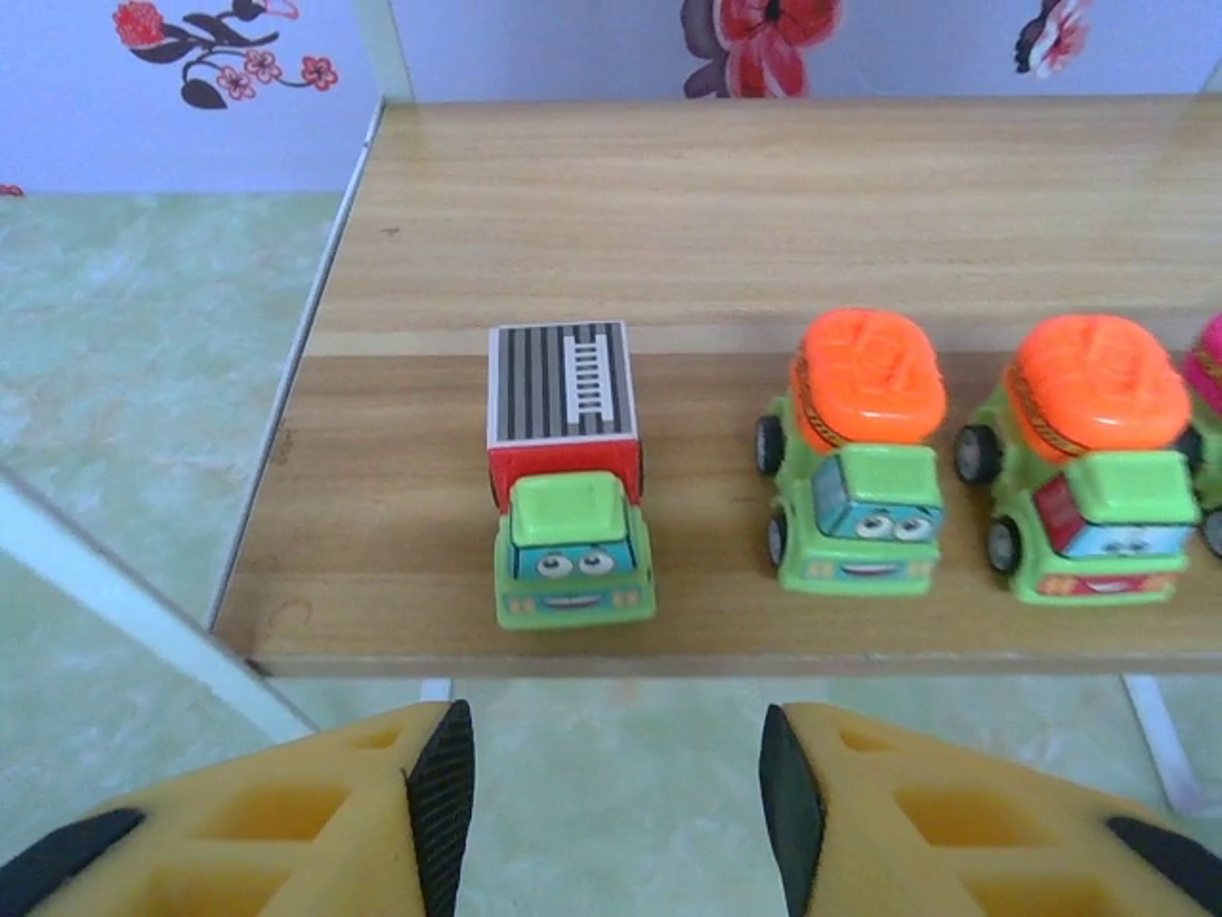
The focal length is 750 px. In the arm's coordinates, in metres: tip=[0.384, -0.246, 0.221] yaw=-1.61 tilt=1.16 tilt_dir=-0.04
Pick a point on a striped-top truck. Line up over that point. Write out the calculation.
Striped-top truck: at (568, 503)
Going straight down, the gripper lands at: (610, 898)
Gap right in the picture ~ -0.009 m
Gap up in the picture ~ 0.038 m
Picture right, in the arm's axes = (cos(yaw), sin(yaw)) = (cos(-1.61), sin(-1.61)) = (-0.039, -0.999)
Picture up, in the arm's axes = (-sin(yaw), cos(yaw)) = (0.999, -0.039)
Move = gap right * picture right + gap up * picture up = -0.009 * (-0.039, -0.999) + 0.038 * (0.999, -0.039) = (0.038, 0.008) m
Goal = tip + move = (0.384, -0.246) + (0.038, 0.008) = (0.422, -0.238) m
Distance to move = sqrt(0.038**2 + 0.008**2) = 0.039 m
Lined up before moving (within 0.02 m)? 0.039 >= 0.02, so no
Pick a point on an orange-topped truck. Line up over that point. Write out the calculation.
Orange-topped truck: at (862, 459)
Going straight down, the gripper lands at: (610, 898)
Gap right in the picture ~ 0.042 m
Gap up in the picture ~ 0.047 m
Picture right, in the arm's axes = (cos(yaw), sin(yaw)) = (cos(-1.61), sin(-1.61)) = (-0.039, -0.999)
Picture up, in the arm's axes = (-sin(yaw), cos(yaw)) = (0.999, -0.039)
Move = gap right * picture right + gap up * picture up = 0.042 * (-0.039, -0.999) + 0.047 * (0.999, -0.039) = (0.045, -0.044) m
Goal = tip + move = (0.384, -0.246) + (0.045, -0.044) = (0.429, -0.290) m
Distance to move = sqrt(0.045**2 + (-0.044)**2) = 0.063 m
Lined up before moving (within 0.02 m)? 0.063 >= 0.02, so no
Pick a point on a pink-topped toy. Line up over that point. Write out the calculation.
Pink-topped toy: at (1209, 381)
Going straight down, the gripper lands at: (610, 898)
Gap right in the picture ~ 0.119 m
Gap up in the picture ~ 0.073 m
Picture right, in the arm's axes = (cos(yaw), sin(yaw)) = (cos(-1.61), sin(-1.61)) = (-0.039, -0.999)
Picture up, in the arm's axes = (-sin(yaw), cos(yaw)) = (0.999, -0.039)
Move = gap right * picture right + gap up * picture up = 0.119 * (-0.039, -0.999) + 0.073 * (0.999, -0.039) = (0.068, -0.122) m
Goal = tip + move = (0.384, -0.246) + (0.068, -0.122) = (0.452, -0.368) m
Distance to move = sqrt(0.068**2 + (-0.122)**2) = 0.140 m
Lined up before moving (within 0.02 m)? 0.140 >= 0.02, so no
